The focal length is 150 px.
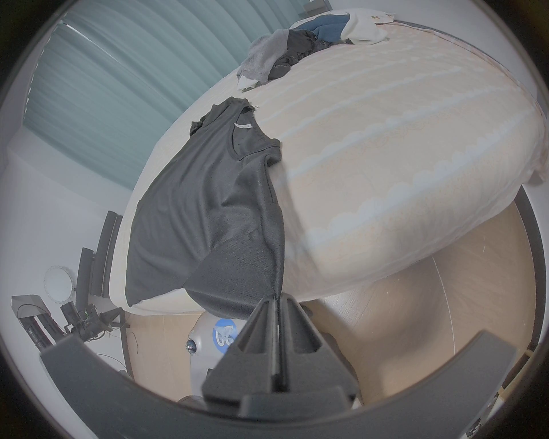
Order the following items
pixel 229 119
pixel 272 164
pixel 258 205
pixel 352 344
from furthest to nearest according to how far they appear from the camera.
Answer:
pixel 352 344
pixel 229 119
pixel 272 164
pixel 258 205

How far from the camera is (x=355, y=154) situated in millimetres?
129

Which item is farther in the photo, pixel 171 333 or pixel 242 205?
pixel 171 333

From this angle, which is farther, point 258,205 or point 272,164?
point 272,164

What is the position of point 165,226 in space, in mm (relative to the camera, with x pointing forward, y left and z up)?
(263, 222, -15)

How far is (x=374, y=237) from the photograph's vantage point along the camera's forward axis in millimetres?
110

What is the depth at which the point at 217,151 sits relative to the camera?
252 mm

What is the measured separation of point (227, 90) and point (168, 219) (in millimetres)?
605

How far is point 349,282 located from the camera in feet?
0.461

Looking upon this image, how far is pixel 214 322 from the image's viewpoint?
337mm

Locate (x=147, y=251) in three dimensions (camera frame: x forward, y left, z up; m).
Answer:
(0.271, 0.289, -0.073)

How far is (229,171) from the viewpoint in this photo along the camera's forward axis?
210mm

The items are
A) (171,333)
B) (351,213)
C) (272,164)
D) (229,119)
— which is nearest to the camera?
(351,213)

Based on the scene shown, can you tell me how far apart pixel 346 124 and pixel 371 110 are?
42mm

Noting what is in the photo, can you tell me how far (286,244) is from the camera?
0.140 metres

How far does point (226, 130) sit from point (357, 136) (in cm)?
25.7

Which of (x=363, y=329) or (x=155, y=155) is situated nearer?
(x=363, y=329)

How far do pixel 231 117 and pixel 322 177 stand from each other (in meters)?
0.286

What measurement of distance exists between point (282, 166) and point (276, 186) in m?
0.029

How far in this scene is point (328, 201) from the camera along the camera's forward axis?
0.130m

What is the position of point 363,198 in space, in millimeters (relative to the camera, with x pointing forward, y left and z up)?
(115, -77, 18)

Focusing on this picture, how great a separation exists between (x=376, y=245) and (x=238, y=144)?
0.246 metres

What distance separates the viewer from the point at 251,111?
27.0cm
